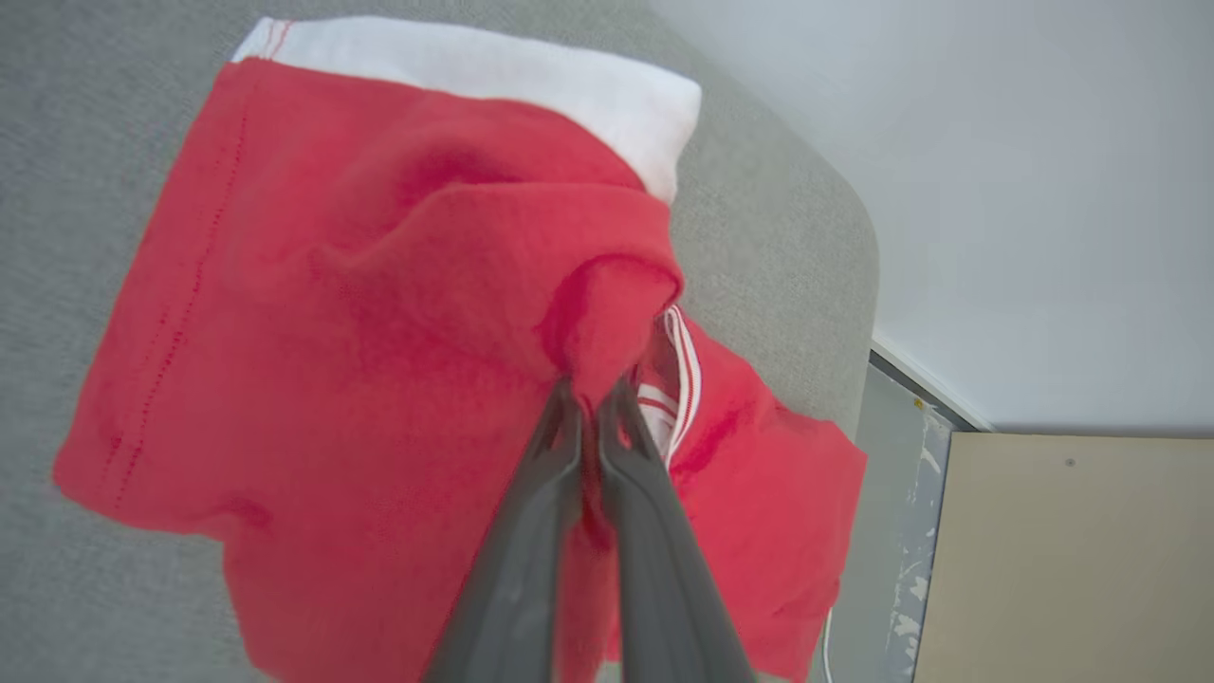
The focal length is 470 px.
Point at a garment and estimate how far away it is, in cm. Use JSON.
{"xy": [267, 371], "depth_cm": 16.9}
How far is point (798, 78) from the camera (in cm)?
44.4
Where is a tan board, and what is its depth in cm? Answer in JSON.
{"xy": [1073, 572], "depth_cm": 78.0}
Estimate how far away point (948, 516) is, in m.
0.975
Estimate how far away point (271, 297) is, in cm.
16.7
